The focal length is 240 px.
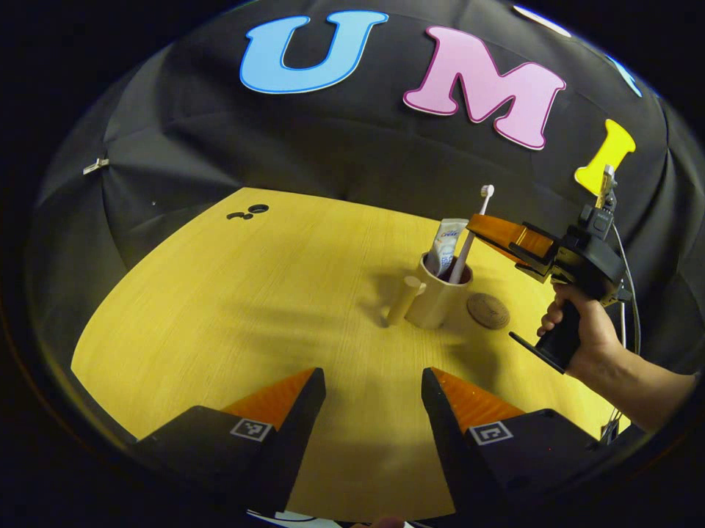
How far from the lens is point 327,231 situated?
0.493 meters

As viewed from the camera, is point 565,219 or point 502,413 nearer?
point 502,413

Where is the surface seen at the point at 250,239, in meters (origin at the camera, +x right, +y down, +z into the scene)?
(-0.204, -0.055, 0.433)

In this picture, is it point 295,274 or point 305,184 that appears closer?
point 295,274

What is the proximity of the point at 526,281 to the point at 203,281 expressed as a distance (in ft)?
2.214

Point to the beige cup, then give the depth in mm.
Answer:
[438, 298], 276 mm

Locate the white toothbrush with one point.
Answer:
(461,263)

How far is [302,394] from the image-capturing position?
107 mm

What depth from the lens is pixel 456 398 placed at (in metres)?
0.095

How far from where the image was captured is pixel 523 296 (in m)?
0.404

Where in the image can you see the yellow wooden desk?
(261, 308)

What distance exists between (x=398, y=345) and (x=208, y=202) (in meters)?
0.660

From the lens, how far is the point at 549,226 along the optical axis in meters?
0.509

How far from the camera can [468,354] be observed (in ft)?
0.920

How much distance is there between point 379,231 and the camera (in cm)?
52.7

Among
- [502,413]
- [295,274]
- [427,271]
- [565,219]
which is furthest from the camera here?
[565,219]

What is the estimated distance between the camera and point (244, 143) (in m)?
0.481

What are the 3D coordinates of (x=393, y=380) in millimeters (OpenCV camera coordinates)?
(45, 157, 243)

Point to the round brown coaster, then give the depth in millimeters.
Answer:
(487, 310), 359 millimeters

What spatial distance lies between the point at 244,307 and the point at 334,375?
6.40 inches

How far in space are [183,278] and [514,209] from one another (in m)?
0.766
